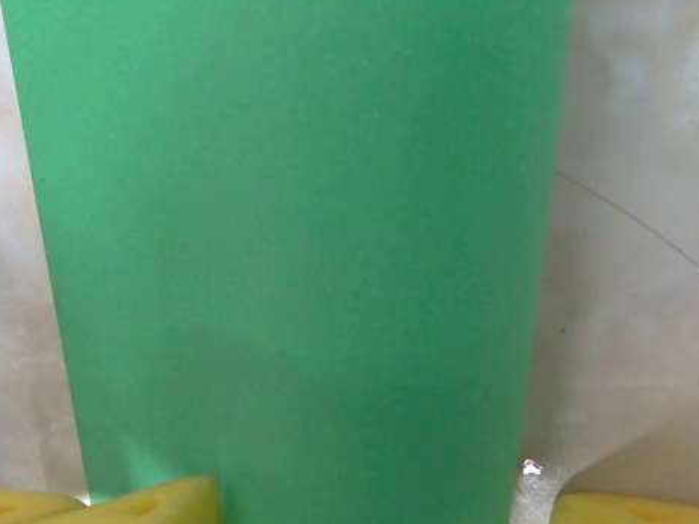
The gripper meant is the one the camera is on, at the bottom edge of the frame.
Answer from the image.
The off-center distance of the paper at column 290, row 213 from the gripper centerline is thirteen millimetres to the left.
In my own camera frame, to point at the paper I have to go up.
